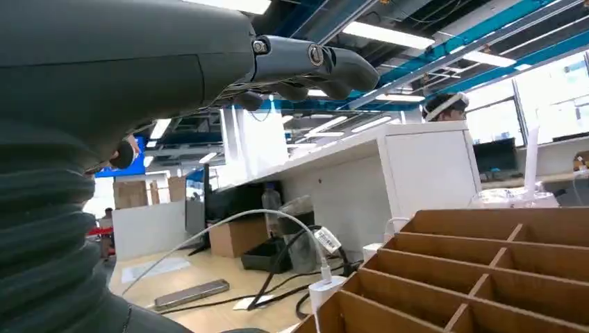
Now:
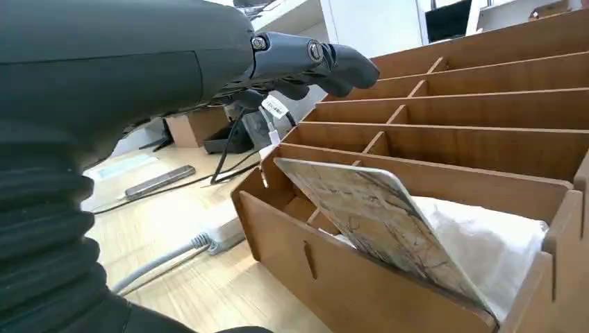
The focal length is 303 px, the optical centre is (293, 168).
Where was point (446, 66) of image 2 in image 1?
[528, 235]
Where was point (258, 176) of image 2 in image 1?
[313, 325]
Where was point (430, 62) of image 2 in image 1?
[509, 227]
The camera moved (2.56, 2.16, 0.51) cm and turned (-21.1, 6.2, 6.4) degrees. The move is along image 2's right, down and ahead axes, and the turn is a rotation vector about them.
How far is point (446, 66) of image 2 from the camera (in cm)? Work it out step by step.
Match in image 1: (528, 235)
Lens distortion: small
With the camera's turn undone = (528, 235) rotated by (21.1, -6.2, -6.4) degrees = (479, 98)
Parallax in x = 479 - 446 = 33 px
Pixels from centre = 479 - 293 = 186 px
Depth = (focal length * move right - pixels from centre * move ahead) / parallax = (303 * 2.56 - 186 * 0.51) / 33 = (775.68 - 94.86) / 33 = 680.82 / 33 = 20.6 cm
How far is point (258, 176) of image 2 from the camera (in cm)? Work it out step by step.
Match in image 1: (313, 325)
Lens distortion: small
With the camera's turn undone = (313, 325) rotated by (21.1, -6.2, -6.4) degrees = (289, 200)
Parallax in x = 289 - 258 = 31 px
Pixels from centre = 289 - 293 = -4 px
Depth = (focal length * move right - pixels from centre * move ahead) / parallax = (303 * 2.56 - (-4) * 0.51) / 31 = (775.68 - (-2.04)) / 31 = 777.72 / 31 = 25.1 cm
